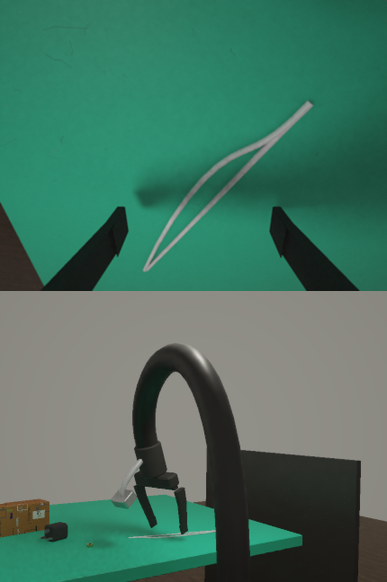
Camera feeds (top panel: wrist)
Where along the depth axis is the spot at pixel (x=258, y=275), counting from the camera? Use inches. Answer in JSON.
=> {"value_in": 10.7}
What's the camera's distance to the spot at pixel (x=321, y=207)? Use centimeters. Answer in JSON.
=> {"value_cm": 17.7}
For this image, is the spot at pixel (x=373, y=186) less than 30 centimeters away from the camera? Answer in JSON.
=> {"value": true}
